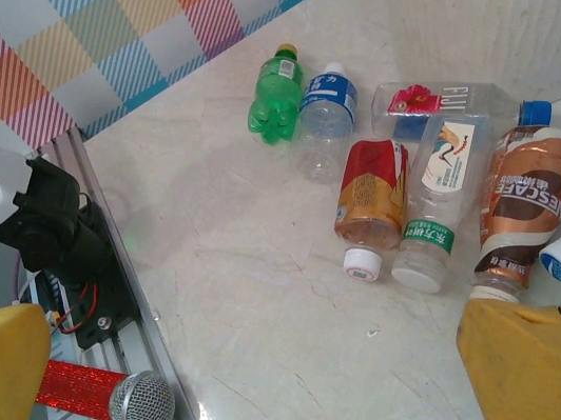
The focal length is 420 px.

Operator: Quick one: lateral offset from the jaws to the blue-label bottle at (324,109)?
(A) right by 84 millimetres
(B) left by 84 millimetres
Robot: (A)
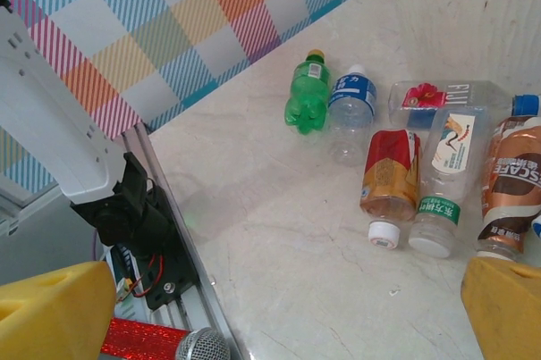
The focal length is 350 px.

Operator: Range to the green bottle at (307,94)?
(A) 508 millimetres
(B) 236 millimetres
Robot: (A)
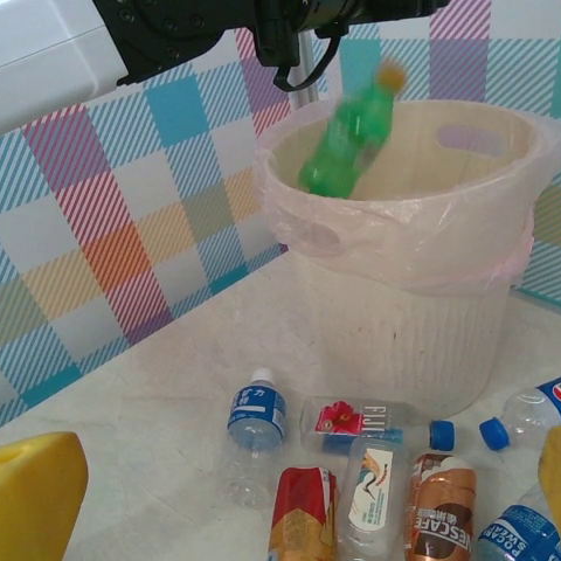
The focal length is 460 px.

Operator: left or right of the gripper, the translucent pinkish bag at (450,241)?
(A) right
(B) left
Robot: (A)
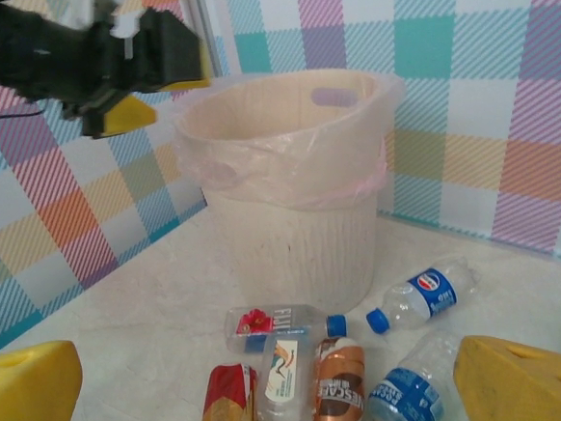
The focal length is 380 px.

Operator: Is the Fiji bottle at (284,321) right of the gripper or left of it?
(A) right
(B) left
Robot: (A)
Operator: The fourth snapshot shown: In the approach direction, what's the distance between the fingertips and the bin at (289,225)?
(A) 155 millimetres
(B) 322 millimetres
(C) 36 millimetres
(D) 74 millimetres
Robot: (B)
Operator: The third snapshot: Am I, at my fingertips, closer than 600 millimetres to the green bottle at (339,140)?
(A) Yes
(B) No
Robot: (A)
